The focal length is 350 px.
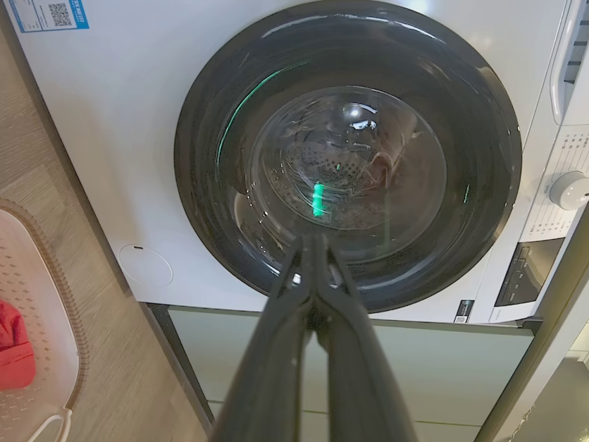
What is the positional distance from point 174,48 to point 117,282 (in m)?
0.526

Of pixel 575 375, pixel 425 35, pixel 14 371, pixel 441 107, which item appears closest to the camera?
pixel 425 35

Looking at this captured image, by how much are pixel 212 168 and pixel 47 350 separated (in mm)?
317

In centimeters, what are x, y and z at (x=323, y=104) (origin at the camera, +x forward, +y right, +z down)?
(45.9, 4.0, -15.8)

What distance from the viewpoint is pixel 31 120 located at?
1.780ft

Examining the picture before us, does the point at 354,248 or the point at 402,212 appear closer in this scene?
the point at 402,212

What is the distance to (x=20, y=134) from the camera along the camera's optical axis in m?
0.530

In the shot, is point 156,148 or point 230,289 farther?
point 230,289

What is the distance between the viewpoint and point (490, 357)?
0.712 metres

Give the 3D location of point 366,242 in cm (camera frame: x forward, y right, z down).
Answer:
(57.5, 12.1, 3.7)

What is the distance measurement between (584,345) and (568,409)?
26.8 cm

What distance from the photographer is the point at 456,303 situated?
2.040 ft

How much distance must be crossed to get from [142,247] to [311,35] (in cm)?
49.8

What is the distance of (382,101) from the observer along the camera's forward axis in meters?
0.432

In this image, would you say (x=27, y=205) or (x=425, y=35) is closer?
(x=425, y=35)

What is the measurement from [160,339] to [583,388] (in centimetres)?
159.2

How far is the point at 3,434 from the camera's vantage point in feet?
1.361

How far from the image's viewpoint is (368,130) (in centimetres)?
46.9

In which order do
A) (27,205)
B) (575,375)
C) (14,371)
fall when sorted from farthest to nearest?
(575,375) → (27,205) → (14,371)

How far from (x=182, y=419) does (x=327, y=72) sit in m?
1.103

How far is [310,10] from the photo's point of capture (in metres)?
0.363

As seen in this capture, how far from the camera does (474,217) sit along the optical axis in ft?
1.558

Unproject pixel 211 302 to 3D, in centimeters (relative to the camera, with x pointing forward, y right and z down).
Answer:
(74.2, -17.1, 16.7)
